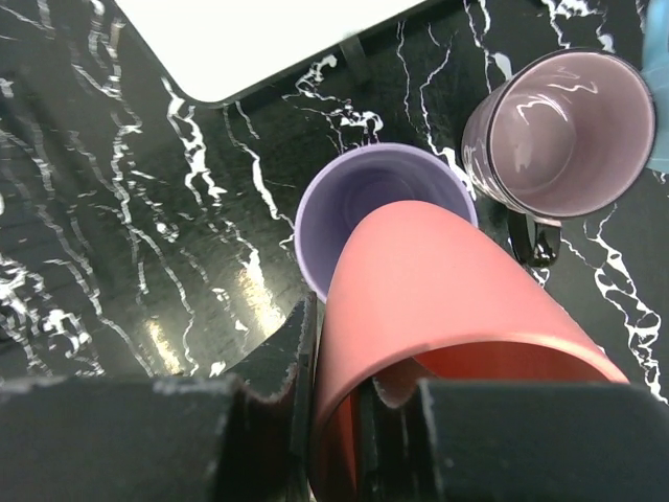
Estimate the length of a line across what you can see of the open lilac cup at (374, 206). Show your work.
Actual span ≈ 8.1 cm
Edge pixels: (295, 245), (450, 170)
Span in the image = √((450 - 295)² + (245 - 170)²) = 172 px
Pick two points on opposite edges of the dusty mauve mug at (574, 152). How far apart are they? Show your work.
Actual span ≈ 8.7 cm
Edge pixels: (517, 74), (611, 202)
Span in the image = √((611 - 517)² + (202 - 74)²) = 159 px
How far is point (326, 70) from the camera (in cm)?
30.1
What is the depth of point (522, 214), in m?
0.27
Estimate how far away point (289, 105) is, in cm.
30.9
